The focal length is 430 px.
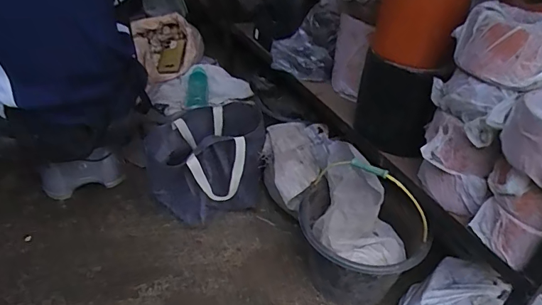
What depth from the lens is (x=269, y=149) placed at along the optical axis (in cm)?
116.7

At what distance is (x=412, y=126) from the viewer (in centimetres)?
94.2

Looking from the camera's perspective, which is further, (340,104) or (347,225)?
(340,104)

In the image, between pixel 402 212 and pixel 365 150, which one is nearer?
pixel 402 212

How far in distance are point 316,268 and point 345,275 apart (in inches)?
7.23

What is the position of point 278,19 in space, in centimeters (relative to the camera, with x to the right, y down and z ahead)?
(2.3, -41.4, 133.5)

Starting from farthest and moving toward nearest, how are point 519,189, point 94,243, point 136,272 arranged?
point 94,243 > point 136,272 > point 519,189

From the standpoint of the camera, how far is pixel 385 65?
34.92 inches

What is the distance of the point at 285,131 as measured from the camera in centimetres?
118.4

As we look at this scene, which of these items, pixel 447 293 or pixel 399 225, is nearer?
pixel 447 293

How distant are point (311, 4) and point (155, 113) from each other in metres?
0.618

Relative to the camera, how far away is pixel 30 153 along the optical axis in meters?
1.099

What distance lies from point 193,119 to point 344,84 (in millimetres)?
437

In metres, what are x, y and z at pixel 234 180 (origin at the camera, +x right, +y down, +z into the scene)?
(-0.091, 0.069, 1.067)

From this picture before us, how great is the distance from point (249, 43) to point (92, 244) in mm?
709

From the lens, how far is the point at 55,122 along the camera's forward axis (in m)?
1.026

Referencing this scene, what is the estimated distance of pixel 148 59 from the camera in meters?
1.574

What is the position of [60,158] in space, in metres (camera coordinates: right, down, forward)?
(-0.540, 0.015, 1.121)

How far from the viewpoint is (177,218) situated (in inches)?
44.86

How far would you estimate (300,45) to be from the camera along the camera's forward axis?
113.6cm

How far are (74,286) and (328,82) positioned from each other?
2.731ft

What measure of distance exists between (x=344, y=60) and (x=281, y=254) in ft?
1.740

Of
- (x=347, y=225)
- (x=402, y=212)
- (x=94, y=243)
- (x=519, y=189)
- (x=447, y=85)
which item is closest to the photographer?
(x=519, y=189)
